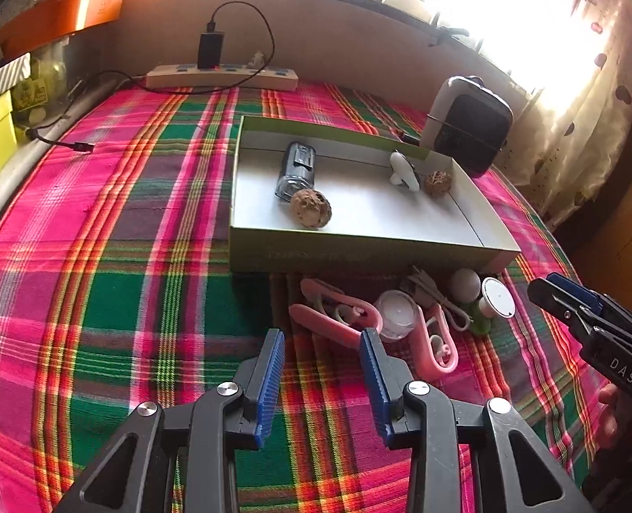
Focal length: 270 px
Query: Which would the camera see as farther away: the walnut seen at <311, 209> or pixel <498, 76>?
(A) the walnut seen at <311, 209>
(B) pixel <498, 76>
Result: (B)
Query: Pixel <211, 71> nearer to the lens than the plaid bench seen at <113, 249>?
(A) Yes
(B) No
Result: (B)
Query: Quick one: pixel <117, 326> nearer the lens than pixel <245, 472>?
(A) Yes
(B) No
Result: (B)
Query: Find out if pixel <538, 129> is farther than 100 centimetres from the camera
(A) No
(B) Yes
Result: (A)
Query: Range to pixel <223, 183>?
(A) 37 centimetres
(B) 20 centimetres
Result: (B)
